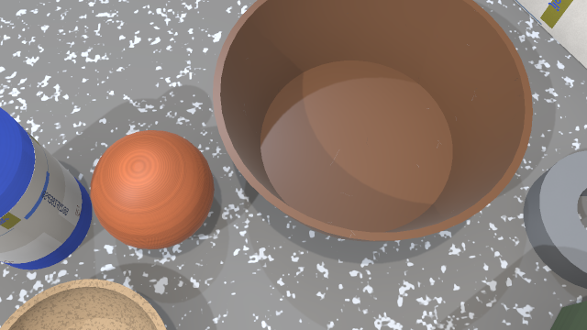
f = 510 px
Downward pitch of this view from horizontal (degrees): 67
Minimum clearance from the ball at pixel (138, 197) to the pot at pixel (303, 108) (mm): 15
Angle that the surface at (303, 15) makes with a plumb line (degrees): 15
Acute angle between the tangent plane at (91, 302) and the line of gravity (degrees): 36
